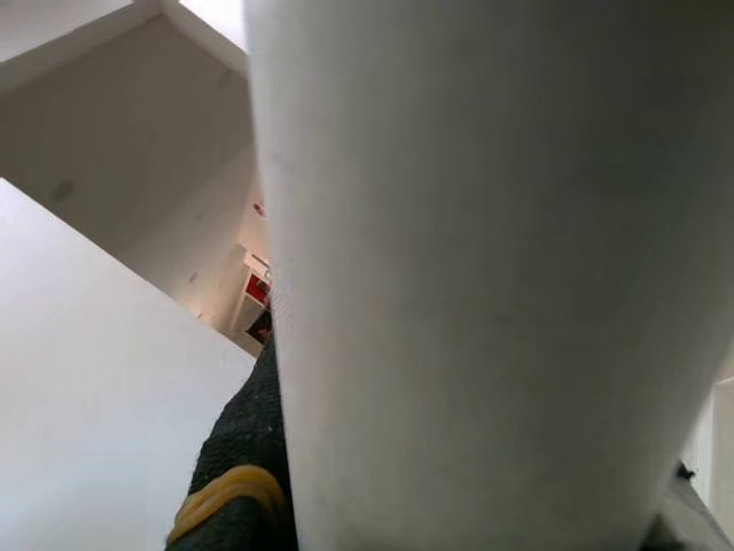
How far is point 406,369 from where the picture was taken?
5.6 cm

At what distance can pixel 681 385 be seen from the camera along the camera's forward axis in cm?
5.7

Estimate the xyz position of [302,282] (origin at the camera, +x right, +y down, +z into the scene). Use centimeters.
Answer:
(-0.9, 0.1, 6.1)

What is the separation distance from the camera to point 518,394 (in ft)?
0.18

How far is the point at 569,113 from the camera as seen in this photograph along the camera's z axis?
0.04 metres

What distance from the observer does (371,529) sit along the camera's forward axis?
0.07 meters

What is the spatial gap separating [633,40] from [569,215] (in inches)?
0.66

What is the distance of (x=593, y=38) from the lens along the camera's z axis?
0.143 ft

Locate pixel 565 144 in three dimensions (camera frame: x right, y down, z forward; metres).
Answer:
(0.019, -0.013, 0.045)

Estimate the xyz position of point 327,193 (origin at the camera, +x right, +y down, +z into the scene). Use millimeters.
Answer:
(-5, -9, 54)

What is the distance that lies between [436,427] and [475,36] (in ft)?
0.14

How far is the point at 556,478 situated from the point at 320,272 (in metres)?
0.04

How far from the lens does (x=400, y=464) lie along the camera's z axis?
0.199 ft

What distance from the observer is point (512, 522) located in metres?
0.06

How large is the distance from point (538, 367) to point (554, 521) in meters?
0.02

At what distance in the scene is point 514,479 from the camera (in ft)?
0.19

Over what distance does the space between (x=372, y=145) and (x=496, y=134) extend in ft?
0.04
